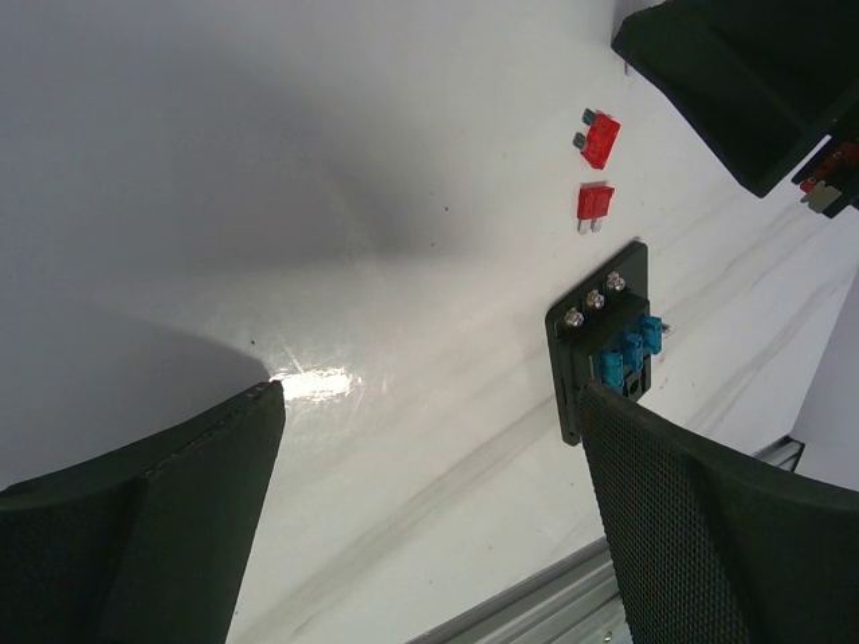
Depth to the red fuse at [595, 146], please.
20.3 cm

Still short of the blue fuse at [634, 342] after the jaws advance 8.1 cm straight ahead?
no

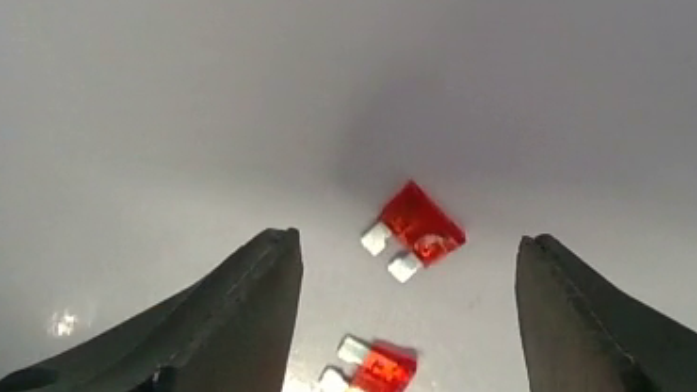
Depth to the small red fuse at [385, 372], please.
17.9 cm

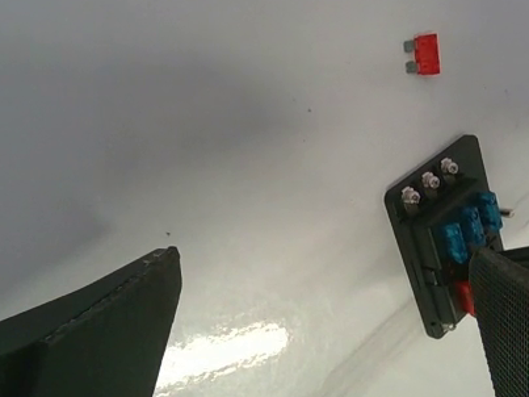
Depth to the red fuse at [424, 45], please.
23.9 cm

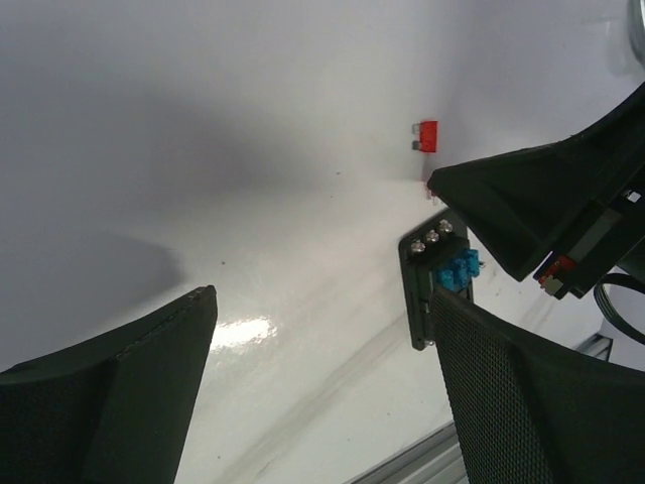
Depth to the red fuse at [426, 130], please.
23.3 cm

